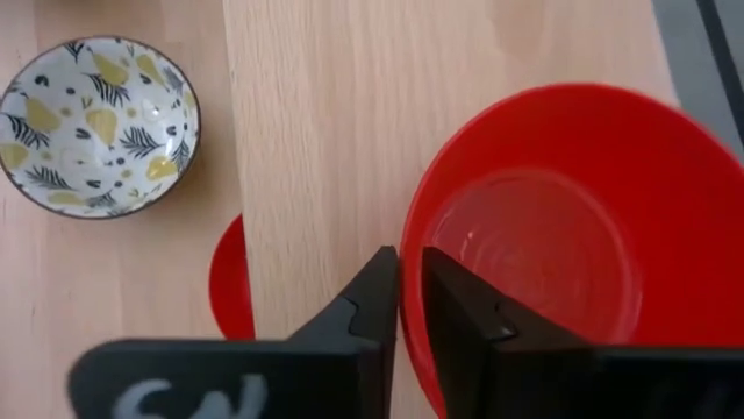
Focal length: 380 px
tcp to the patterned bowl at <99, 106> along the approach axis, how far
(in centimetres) 19.0 cm.
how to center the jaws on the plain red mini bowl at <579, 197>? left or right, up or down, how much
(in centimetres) Right 6.7 cm, up 1.1 cm.
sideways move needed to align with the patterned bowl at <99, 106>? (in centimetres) Left 21.5 cm.
